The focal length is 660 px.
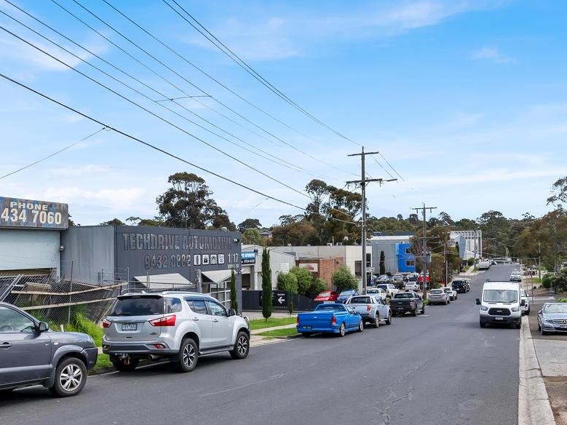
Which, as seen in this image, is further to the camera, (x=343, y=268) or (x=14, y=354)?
(x=343, y=268)

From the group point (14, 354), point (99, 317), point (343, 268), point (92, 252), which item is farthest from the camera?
point (343, 268)

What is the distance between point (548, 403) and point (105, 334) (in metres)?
8.70

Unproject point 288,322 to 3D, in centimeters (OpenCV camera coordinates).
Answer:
(25, 557, 3279)

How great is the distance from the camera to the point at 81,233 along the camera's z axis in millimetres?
26054

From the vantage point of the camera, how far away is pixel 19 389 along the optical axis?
1121 centimetres

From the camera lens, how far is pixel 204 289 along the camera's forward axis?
114ft

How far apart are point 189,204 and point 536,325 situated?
46434 millimetres

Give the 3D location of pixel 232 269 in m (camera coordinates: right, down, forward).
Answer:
(-2.89, 3.30, 37.31)

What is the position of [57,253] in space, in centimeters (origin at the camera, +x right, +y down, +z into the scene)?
(-884, 166, 2594)

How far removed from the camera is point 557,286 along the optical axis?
55.6 meters

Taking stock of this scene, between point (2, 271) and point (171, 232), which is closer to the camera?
point (2, 271)

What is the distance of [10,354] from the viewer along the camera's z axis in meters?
9.60

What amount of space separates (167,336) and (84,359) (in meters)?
2.67

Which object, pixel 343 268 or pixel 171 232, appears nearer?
pixel 171 232

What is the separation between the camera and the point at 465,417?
9.08m

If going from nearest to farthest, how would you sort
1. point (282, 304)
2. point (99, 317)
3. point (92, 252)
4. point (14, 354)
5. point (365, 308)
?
point (14, 354) < point (99, 317) < point (92, 252) < point (365, 308) < point (282, 304)

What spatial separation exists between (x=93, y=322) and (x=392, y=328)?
14948 mm

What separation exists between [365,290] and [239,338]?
28744 millimetres

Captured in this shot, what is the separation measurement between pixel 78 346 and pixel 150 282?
52.8 ft

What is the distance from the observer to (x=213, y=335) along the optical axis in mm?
15098

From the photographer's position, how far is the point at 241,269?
46651mm

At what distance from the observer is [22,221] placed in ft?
77.9
